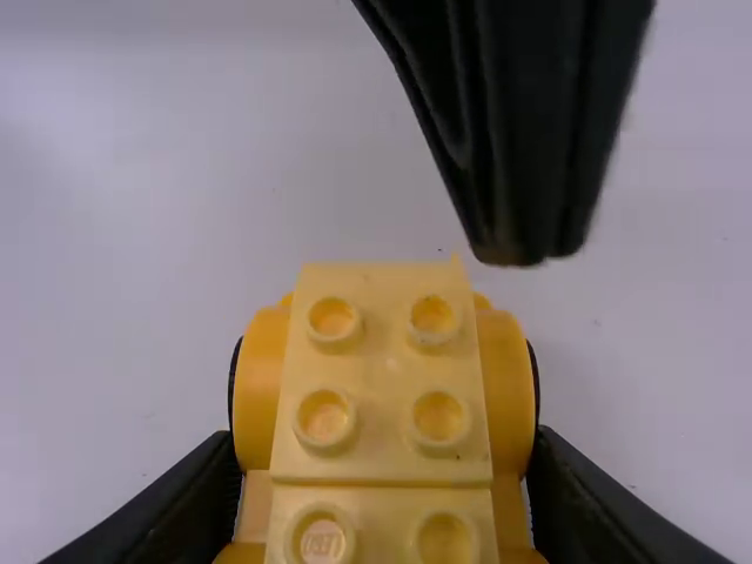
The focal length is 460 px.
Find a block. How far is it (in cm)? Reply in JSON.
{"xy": [382, 405], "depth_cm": 6.9}
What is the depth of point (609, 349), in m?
0.120
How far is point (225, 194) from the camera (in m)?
0.154
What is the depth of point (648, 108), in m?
0.177
